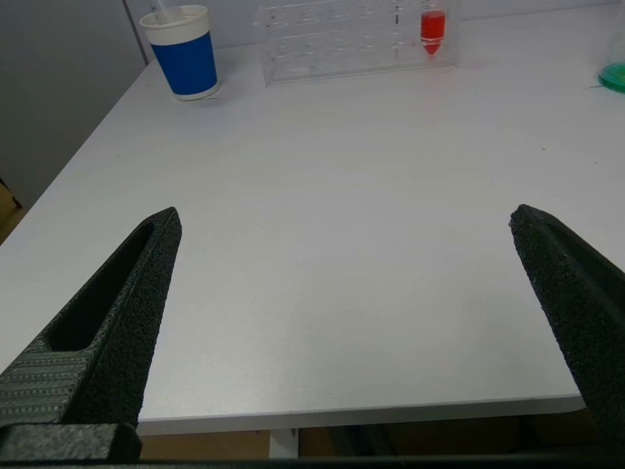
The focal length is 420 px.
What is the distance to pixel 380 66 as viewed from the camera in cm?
50.9

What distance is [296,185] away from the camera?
1.169 feet

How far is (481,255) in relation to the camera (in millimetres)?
274

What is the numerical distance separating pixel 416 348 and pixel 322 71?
395 mm

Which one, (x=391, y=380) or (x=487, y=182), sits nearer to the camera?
(x=391, y=380)

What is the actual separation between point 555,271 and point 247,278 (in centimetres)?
21.4

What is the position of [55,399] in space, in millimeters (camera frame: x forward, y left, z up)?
(69, 42, -27)

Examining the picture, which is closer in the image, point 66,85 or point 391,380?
point 391,380

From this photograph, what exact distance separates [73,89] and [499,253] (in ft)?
2.62

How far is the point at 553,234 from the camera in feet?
0.34

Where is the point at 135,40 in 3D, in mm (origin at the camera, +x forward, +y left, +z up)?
(690, 292, 321)

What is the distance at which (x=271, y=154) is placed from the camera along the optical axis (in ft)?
1.30

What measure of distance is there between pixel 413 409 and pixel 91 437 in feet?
0.59

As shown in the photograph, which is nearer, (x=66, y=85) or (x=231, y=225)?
(x=231, y=225)

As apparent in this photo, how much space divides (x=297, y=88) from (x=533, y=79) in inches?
10.18

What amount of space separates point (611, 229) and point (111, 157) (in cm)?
44.3

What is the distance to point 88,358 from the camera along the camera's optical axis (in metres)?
0.08

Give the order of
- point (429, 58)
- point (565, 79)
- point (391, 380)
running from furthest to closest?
point (429, 58) > point (565, 79) > point (391, 380)

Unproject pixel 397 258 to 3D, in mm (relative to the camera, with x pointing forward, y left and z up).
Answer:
(281, -57, -16)

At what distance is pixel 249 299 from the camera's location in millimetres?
273

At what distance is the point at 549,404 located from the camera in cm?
20.3

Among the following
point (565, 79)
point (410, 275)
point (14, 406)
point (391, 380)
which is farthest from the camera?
point (565, 79)

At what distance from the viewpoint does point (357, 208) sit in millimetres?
324
